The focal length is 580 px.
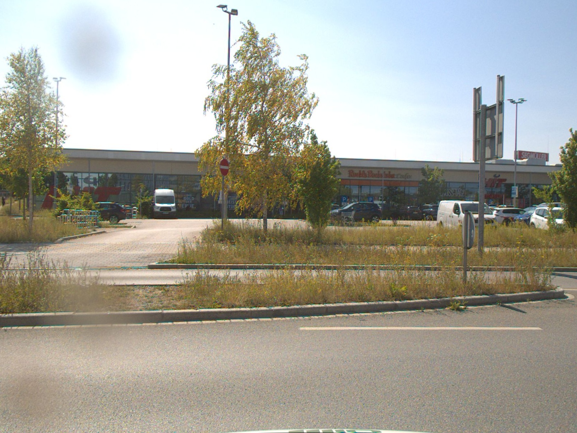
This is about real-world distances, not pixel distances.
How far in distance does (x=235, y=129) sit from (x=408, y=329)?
16576 millimetres

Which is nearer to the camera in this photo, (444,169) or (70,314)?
(70,314)

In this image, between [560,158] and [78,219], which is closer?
[560,158]

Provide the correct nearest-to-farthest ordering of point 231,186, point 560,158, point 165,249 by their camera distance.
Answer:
point 165,249
point 231,186
point 560,158

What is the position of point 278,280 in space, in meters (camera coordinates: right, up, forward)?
(-0.14, -0.88, 8.50)

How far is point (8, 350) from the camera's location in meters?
5.82

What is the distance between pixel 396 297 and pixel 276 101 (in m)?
14.5

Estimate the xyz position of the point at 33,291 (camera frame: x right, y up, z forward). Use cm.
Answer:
(-339, -94, 784)

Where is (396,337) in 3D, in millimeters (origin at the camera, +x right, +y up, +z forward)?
(1238, -1314, 6623)

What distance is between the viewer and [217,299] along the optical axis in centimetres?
797

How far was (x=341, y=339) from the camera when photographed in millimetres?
6557

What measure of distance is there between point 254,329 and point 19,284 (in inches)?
132

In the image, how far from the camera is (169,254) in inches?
638

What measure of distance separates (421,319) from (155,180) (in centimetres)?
6085

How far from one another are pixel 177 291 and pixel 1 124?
17069 mm

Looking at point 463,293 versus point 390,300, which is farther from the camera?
point 463,293

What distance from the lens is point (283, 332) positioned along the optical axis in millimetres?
6744

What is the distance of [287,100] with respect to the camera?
74.7 feet

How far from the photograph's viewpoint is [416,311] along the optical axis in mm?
8101

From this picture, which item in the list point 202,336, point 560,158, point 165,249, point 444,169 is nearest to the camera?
point 202,336

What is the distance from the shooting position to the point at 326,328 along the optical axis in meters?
6.92

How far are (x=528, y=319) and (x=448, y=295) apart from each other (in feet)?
4.32

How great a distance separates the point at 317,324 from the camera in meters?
7.15
